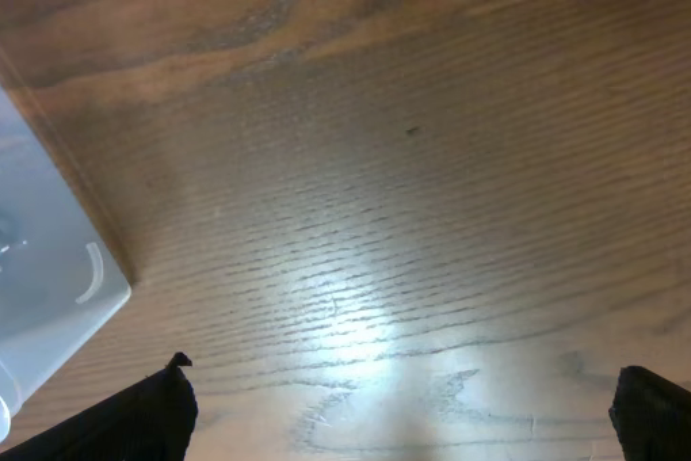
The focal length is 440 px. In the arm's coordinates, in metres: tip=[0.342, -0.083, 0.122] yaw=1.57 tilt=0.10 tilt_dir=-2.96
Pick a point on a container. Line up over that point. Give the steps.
Container: at (49, 289)
Going straight down, the gripper lands at: (406, 224)
Gap right in the picture ≈ -0.199 m
Gap up in the picture ≈ -0.041 m
Picture right, in the arm's axes = (cos(yaw), sin(yaw)) = (cos(1.57), sin(1.57)) = (0.001, 1.000)
Picture up, in the arm's axes = (-sin(yaw), cos(yaw)) = (-1.000, 0.001)
Move = gap right × picture right + gap up × picture up = -0.199 × (0.001, 1.000) + (-0.041) × (-1.000, 0.001) = (0.041, -0.199) m
Goal = tip + move = (0.342, -0.083) + (0.041, -0.199) = (0.383, -0.282) m
Length of the move = √(0.041² + (-0.199)²) = 0.203 m
Lined up to begin with (within 0.02 m)? 0.203 ≥ 0.02, so no
